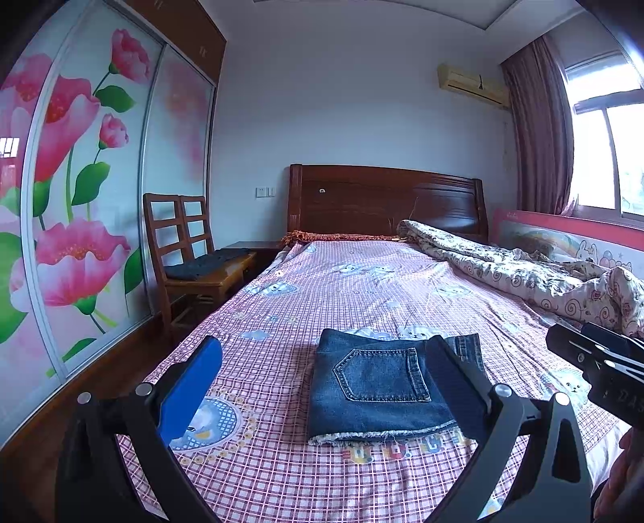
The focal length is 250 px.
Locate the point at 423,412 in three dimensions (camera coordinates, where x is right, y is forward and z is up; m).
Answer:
(0.133, 0.265, -0.186)

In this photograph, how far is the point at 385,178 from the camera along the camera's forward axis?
6.426ft

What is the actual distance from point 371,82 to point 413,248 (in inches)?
65.25

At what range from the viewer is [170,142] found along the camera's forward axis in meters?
1.359

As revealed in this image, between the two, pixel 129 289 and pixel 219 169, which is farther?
pixel 219 169

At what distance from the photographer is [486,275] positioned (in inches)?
35.60

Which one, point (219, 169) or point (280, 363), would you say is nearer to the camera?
point (280, 363)

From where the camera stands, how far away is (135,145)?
102.8 centimetres

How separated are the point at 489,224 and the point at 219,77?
304.4 cm

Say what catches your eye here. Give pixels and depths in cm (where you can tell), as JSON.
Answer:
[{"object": "window", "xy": [604, 157]}, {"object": "crumpled floral quilt", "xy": [523, 274], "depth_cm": 73.8}, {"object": "bed", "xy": [362, 290], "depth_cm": 86.2}, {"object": "wardrobe", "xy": [81, 201]}, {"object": "air conditioner", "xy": [471, 83], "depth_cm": 153.3}]

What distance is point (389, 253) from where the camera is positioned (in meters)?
1.349

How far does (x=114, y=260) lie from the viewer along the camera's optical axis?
1003 mm

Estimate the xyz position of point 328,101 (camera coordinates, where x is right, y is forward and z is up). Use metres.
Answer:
(0.058, 1.864, 1.514)

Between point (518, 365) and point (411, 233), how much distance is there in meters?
1.335

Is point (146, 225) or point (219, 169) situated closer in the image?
point (146, 225)

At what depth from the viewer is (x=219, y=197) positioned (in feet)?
6.794

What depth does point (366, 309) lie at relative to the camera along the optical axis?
2.223 ft

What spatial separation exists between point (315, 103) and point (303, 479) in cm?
240.0
